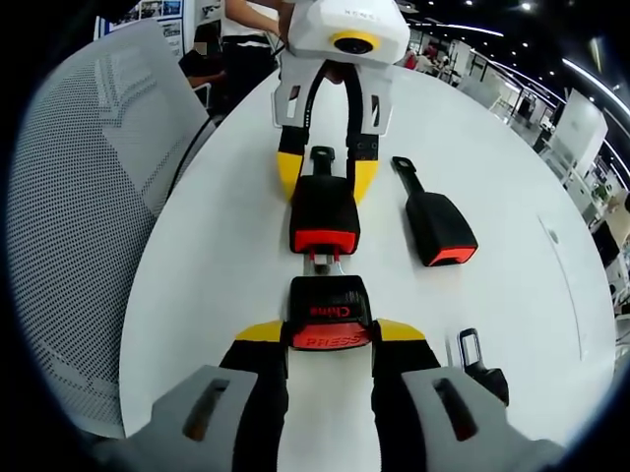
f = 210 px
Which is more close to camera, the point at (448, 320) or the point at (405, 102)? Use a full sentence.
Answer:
In the depth comparison of the point at (448, 320) and the point at (405, 102), the closer one is the point at (448, 320).
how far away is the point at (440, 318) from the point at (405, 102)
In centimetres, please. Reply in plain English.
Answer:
Straight-line distance, the point at (405, 102) to the point at (440, 318): 53.4 centimetres.
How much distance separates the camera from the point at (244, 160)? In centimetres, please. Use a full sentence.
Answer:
The range from the camera to the point at (244, 160) is 23.4 centimetres.
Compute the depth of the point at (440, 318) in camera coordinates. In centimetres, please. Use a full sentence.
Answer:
The point at (440, 318) has a depth from the camera of 13.8 centimetres.
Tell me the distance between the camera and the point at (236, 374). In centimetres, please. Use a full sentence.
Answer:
From the look of it, the point at (236, 374) is 5.7 centimetres from the camera.
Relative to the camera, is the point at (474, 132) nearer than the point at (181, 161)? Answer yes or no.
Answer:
No.
